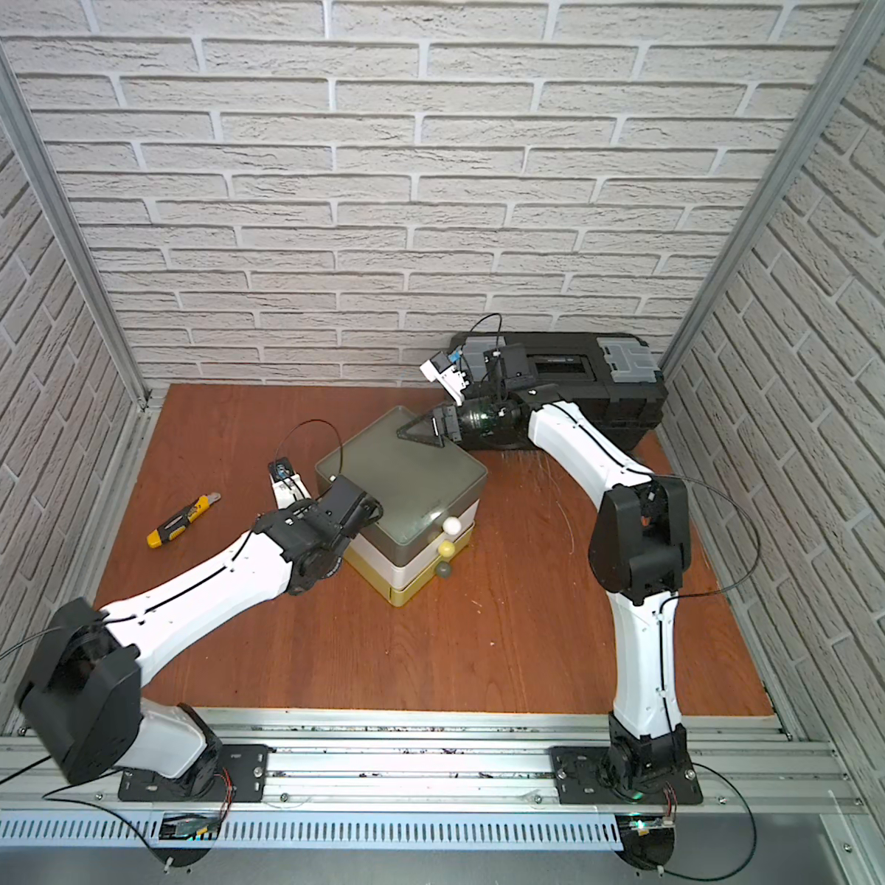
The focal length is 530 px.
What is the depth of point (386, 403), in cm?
123.8
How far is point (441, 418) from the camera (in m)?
0.817
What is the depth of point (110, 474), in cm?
114.6
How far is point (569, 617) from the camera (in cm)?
90.7
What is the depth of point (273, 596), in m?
0.571
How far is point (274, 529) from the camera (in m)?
0.590
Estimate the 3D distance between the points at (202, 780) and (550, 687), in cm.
52.0
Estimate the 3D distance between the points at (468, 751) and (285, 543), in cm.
47.0
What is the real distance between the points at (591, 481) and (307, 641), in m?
0.521
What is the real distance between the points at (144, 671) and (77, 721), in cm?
6.9
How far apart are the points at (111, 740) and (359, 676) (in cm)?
47.4
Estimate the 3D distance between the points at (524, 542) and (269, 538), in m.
0.587
